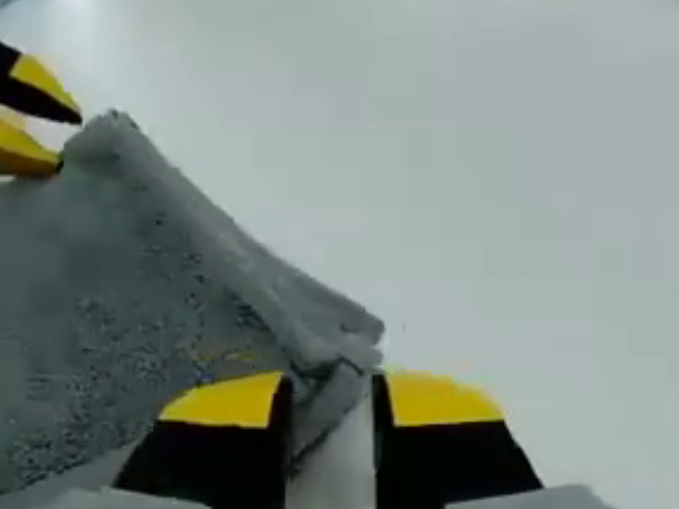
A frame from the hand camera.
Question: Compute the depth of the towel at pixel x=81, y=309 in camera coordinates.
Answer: I'd say 16.8 cm.

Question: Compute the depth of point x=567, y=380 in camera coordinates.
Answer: I'd say 15.9 cm.

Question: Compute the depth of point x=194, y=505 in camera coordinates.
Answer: I'd say 6.6 cm.

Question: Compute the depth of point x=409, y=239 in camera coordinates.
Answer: I'd say 20.7 cm.

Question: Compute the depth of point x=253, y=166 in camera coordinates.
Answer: I'd say 24.6 cm.

